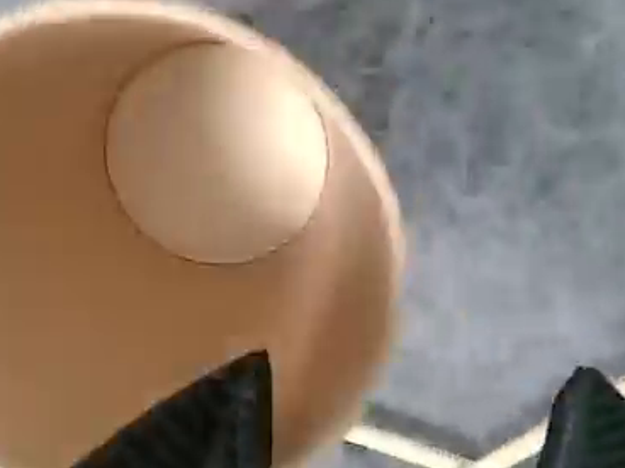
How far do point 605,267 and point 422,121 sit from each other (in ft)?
0.21

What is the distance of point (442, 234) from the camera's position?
0.646ft

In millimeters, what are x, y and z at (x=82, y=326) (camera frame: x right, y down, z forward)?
(-47, 19, 158)

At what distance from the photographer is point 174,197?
0.628 feet

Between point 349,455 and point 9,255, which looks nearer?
point 9,255

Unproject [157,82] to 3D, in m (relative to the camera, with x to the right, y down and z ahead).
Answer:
(-0.037, -0.036, 0.182)

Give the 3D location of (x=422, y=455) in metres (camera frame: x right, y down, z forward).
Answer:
(0.031, 0.062, 0.211)

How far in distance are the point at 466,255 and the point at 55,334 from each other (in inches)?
4.08

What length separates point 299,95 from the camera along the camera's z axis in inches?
7.20

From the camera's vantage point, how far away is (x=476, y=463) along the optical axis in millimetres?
209

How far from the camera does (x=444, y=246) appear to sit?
198 mm

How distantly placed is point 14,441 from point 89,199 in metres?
0.07

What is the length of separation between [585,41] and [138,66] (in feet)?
0.34

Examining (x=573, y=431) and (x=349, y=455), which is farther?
(x=349, y=455)

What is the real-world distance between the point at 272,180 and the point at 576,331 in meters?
0.09

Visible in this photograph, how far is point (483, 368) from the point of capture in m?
0.21

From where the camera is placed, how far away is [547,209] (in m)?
0.19

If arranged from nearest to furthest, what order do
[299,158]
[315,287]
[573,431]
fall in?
[573,431] → [315,287] → [299,158]

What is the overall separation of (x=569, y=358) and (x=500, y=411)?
0.080 feet

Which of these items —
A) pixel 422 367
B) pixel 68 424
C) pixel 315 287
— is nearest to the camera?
pixel 68 424

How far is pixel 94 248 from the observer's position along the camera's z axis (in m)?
0.17

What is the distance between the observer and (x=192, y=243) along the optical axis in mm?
195

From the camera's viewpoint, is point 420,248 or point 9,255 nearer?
point 9,255
